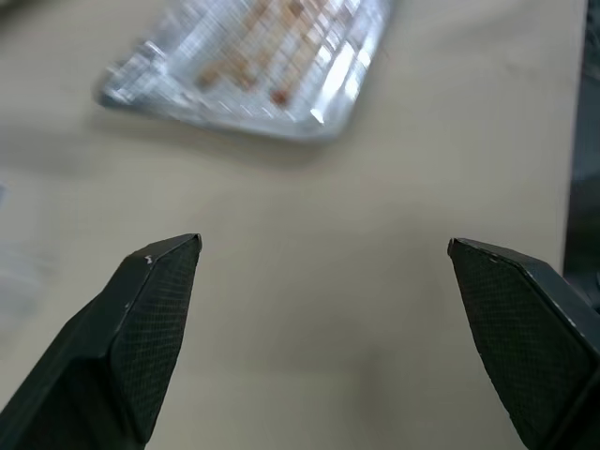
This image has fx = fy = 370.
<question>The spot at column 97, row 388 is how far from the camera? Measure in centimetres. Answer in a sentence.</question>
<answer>In this image, the depth of the spot at column 97, row 388 is roughly 5.7 centimetres.</answer>
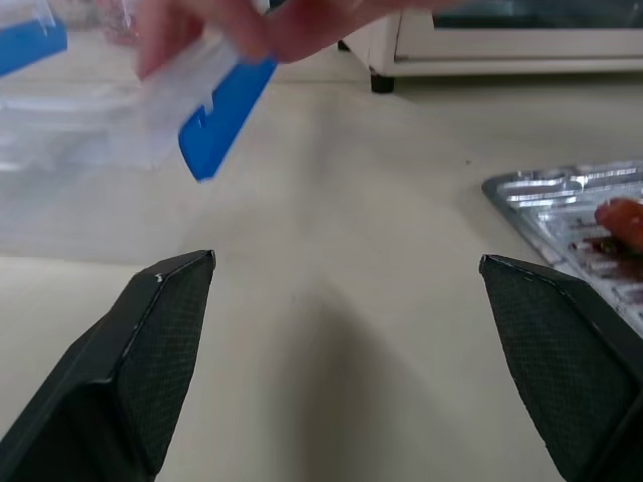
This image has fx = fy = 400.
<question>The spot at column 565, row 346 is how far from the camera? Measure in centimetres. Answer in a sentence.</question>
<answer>In this image, the depth of the spot at column 565, row 346 is roughly 7.0 centimetres.</answer>
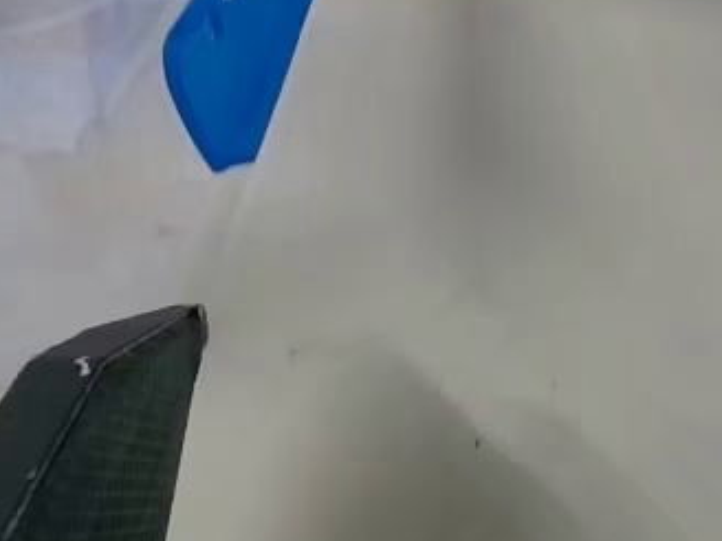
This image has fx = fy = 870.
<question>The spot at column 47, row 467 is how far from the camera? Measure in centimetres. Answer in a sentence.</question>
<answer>In this image, the depth of the spot at column 47, row 467 is roughly 6.5 centimetres.</answer>
